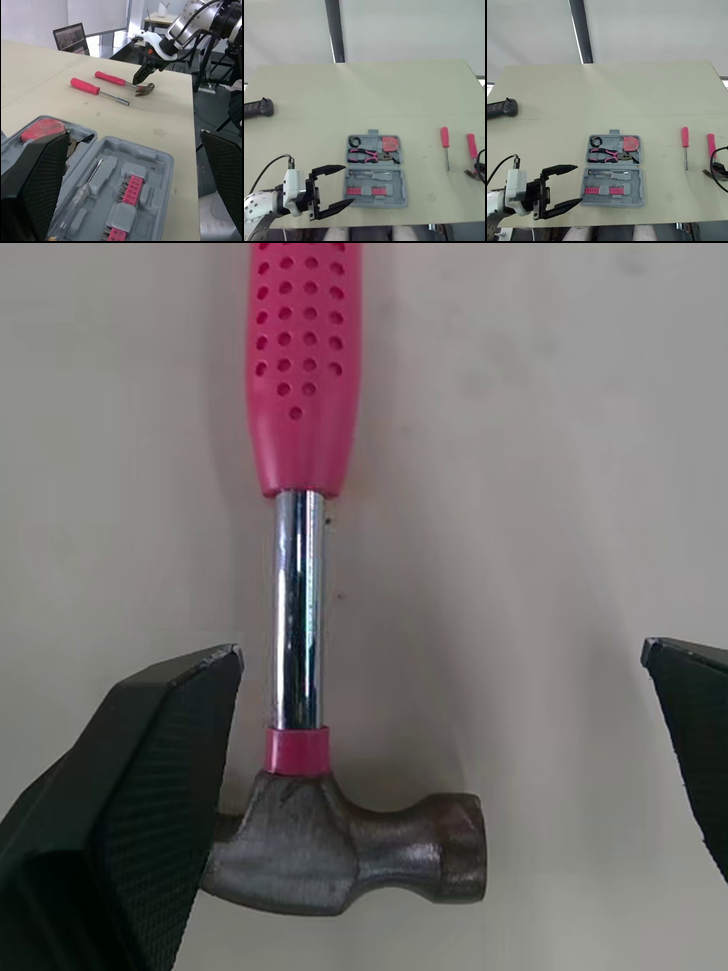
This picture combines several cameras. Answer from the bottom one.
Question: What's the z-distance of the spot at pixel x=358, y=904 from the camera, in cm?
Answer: 11.1 centimeters.

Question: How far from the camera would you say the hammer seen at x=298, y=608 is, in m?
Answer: 0.107 meters.

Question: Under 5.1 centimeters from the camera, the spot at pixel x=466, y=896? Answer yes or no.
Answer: No.

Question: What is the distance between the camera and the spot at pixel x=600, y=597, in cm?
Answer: 11.6 centimeters.

